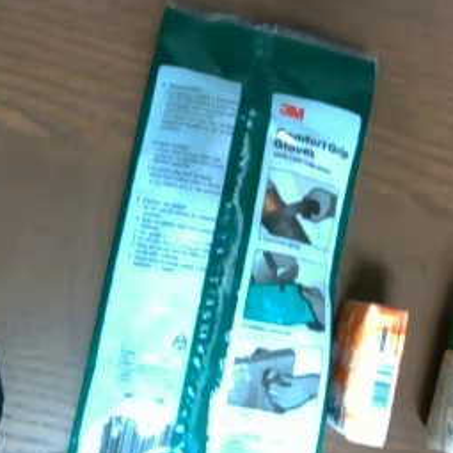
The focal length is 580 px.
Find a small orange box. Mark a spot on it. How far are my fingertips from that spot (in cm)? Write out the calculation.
Where the fingertips would meet: at (233, 377), depth ≈ 9.5 cm
Small orange box: at (370, 324), depth ≈ 32.2 cm
Forward = object depth − fingertip depth = 32.2 − 9.5 = 22.7 cm
Right of the fingertips ≈ 7.4 cm
Down from the fingertips ≈ 5.1 cm
Total distance = √(forward² + right² + down²) = √(22.7² + 7.4² + 5.1²) = 24.4 cm
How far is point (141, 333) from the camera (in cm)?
31.0
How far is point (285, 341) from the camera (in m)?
0.318
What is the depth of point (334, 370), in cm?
33.3
